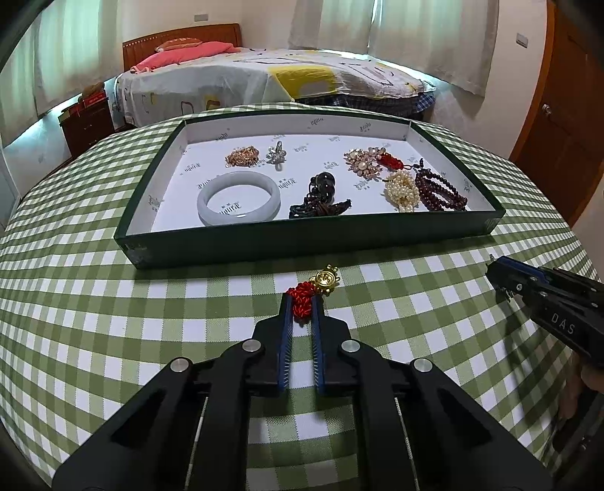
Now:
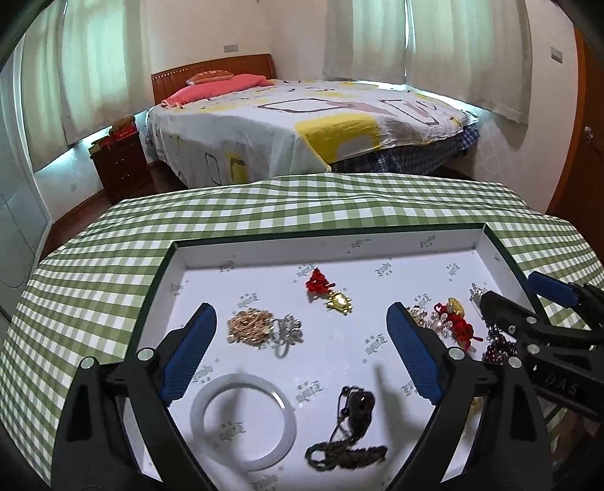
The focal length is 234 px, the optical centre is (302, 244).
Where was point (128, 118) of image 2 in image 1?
[98, 85]
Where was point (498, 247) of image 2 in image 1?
[421, 133]
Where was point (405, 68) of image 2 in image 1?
[369, 40]
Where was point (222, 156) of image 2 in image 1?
[199, 100]
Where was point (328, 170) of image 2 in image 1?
[293, 101]
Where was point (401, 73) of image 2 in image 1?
[364, 45]
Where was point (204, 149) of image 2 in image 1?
[181, 98]
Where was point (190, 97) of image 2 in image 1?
[160, 62]
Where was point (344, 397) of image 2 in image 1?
[313, 183]
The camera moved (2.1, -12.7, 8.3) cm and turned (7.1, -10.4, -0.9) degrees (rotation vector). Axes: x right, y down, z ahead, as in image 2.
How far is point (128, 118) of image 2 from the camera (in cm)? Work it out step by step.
Match in image 1: (98, 85)
Lens distortion: too large to triangulate
Depth ≈ 129.9 cm
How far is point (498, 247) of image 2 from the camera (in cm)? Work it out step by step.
Match in image 1: (421, 133)
Lens distortion: too large to triangulate
Depth ≈ 17.8 cm
